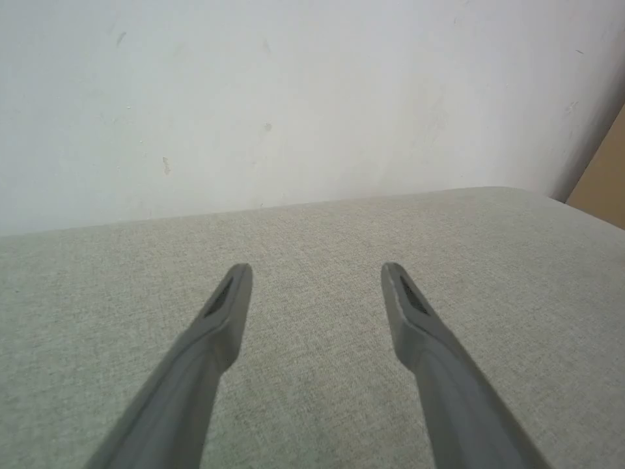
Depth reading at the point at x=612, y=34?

approximately 0.662 m

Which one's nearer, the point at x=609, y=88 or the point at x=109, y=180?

the point at x=109, y=180

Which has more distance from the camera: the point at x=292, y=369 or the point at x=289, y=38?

the point at x=289, y=38

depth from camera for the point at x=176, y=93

approximately 0.353 m

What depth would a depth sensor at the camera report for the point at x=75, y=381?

approximately 0.134 m

